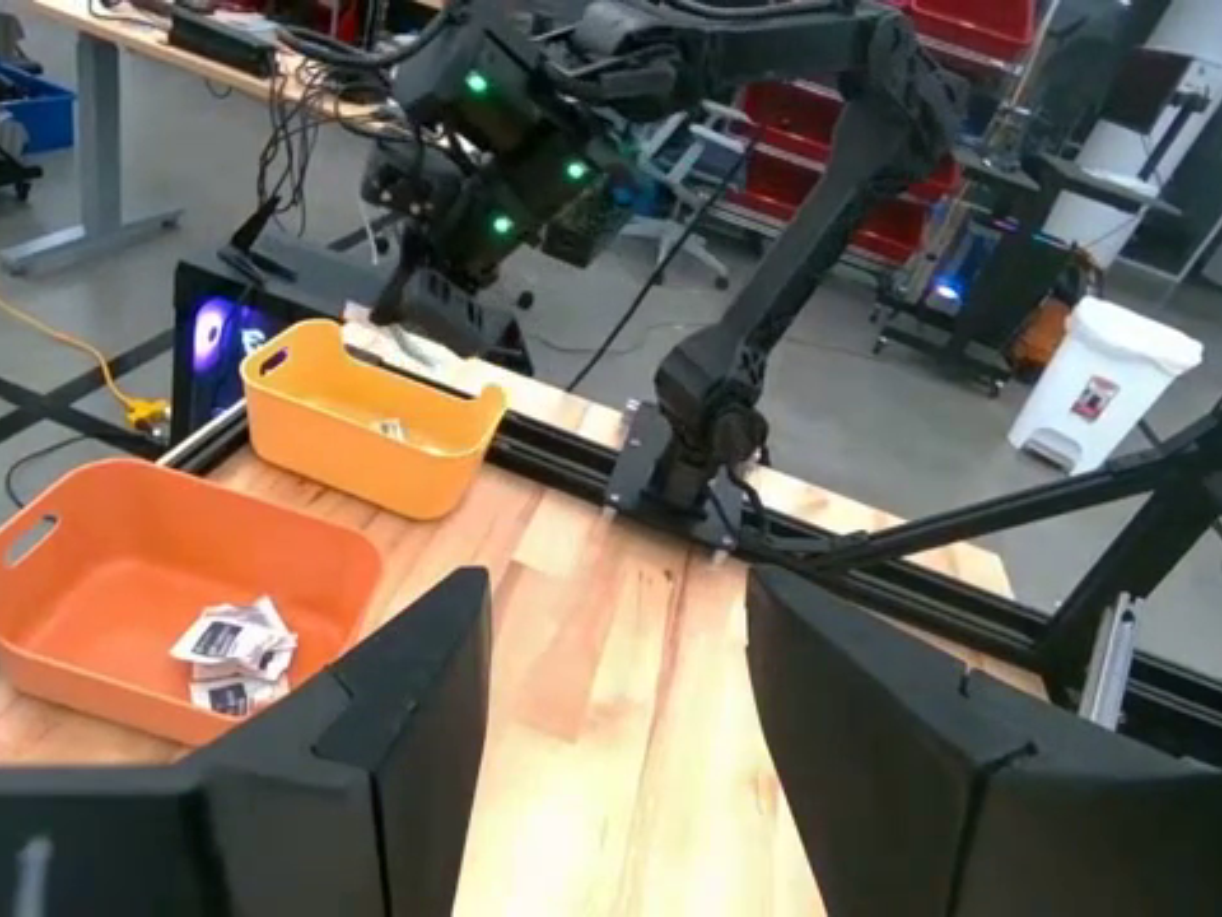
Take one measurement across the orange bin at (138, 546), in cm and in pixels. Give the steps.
Actual size ≈ 15.3 cm
Opposite edges: (120, 721), (201, 479)
Size in pixels = √((201 − 120)² + (721 − 479)²) = 255 px
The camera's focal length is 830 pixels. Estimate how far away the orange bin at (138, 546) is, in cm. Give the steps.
Depth = focal length × actual size ÷ size in pixels = 830 × 15.3 ÷ 255 = 49.8 cm
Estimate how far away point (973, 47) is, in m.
3.65
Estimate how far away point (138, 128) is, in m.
3.51
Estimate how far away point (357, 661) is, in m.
0.08
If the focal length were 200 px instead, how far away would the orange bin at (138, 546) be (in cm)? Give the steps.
Depth = focal length × actual size ÷ size in pixels = 200 × 15.3 ÷ 255 = 12.0 cm
